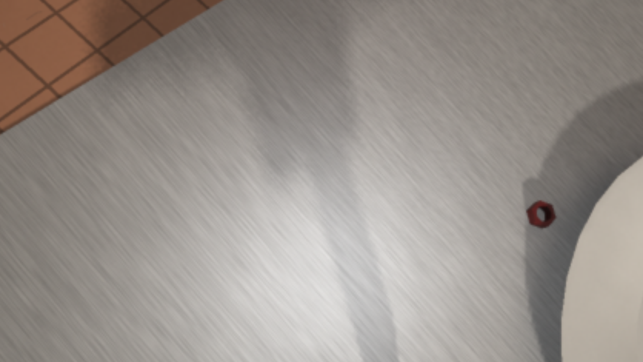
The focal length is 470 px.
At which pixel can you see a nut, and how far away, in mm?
(545, 210), 183 mm

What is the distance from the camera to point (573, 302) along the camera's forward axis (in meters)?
0.161

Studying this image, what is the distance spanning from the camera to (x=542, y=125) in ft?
0.635

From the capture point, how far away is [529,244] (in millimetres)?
181

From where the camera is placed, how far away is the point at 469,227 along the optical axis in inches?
7.09

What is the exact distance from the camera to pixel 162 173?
17.6 centimetres

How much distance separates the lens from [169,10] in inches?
7.55

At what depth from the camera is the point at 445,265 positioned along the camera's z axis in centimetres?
17.6

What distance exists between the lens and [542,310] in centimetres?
17.5
